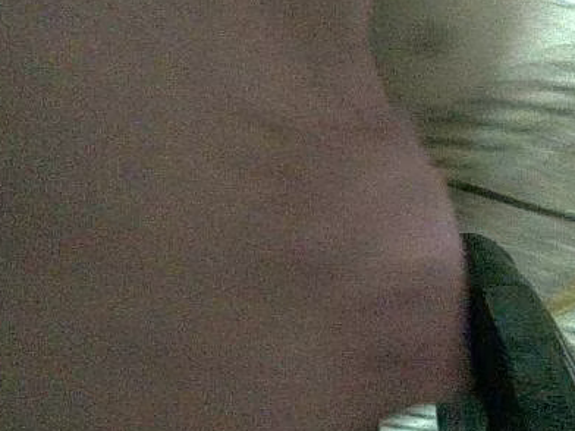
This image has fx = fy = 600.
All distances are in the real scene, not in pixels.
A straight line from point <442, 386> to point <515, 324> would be 1.1 cm long.
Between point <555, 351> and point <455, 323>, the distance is 1.1 cm.
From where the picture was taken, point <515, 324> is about 6.6 cm away.
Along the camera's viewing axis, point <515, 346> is 6.5 cm out.
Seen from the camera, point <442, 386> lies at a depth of 6.7 cm.
